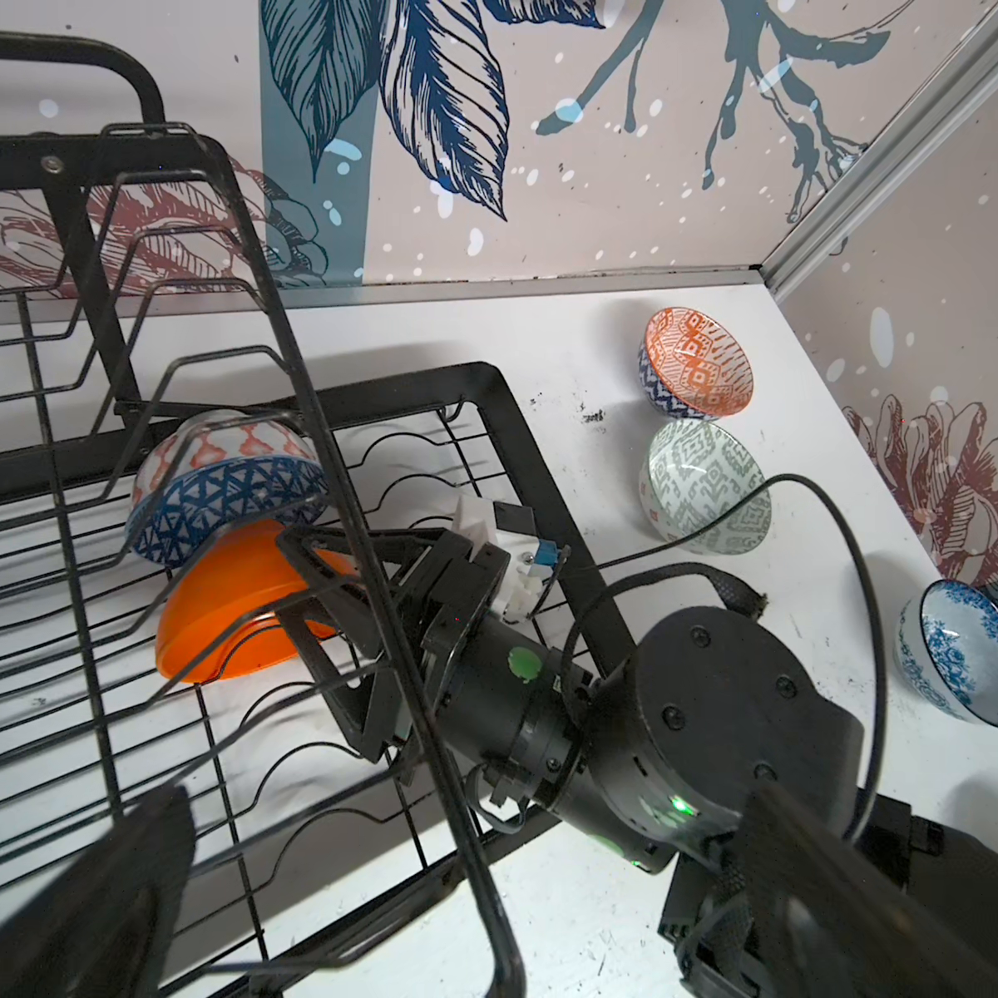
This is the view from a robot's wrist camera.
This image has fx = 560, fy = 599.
**The plain orange bowl at (223, 615) lands on which side, right or left, if the image is flipped side-to-side? Format: JSON**
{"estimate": "right"}

**Would nudging the camera rightward bring the plain orange bowl at (223, 615) closer to the middle of the view? Format: JSON**
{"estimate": "no"}

